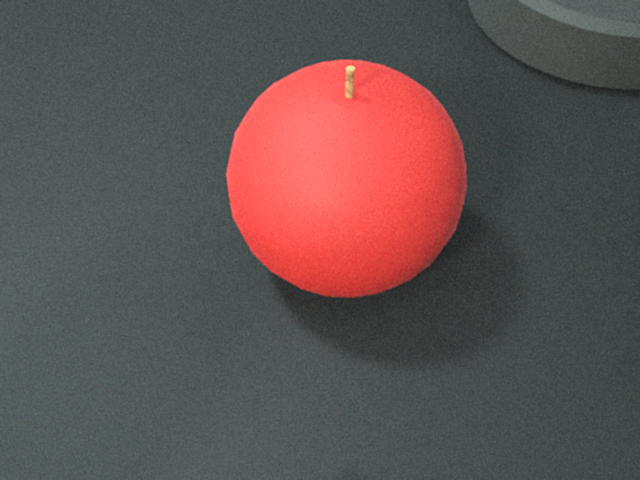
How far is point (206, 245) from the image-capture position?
29.5 cm

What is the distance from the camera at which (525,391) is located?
10.11 inches

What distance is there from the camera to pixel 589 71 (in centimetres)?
34.1

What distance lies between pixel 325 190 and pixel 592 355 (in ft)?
0.364

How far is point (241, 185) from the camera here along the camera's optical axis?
244 mm

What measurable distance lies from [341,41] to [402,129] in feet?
0.499

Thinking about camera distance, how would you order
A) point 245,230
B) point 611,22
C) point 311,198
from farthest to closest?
point 611,22
point 245,230
point 311,198

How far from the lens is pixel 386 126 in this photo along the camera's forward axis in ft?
0.760

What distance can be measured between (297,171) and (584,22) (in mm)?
167

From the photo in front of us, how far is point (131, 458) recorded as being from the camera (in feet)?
0.796

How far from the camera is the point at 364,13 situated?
1.264 feet

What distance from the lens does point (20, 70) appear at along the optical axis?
14.11 inches

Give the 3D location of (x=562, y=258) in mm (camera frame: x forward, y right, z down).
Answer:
(291, 89, 7)

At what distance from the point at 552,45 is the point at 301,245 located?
0.561 ft

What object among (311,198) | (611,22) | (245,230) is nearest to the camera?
(311,198)

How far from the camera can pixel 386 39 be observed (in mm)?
373

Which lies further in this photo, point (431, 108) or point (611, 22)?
point (611, 22)

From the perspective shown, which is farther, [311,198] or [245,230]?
[245,230]

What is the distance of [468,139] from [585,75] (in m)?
0.062

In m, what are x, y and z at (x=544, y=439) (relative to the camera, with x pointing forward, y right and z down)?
(0.246, 0.070, 0.062)

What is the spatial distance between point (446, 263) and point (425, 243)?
0.165 feet

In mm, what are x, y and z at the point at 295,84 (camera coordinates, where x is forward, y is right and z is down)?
(245, -8, -48)

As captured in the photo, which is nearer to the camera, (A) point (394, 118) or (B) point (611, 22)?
(A) point (394, 118)
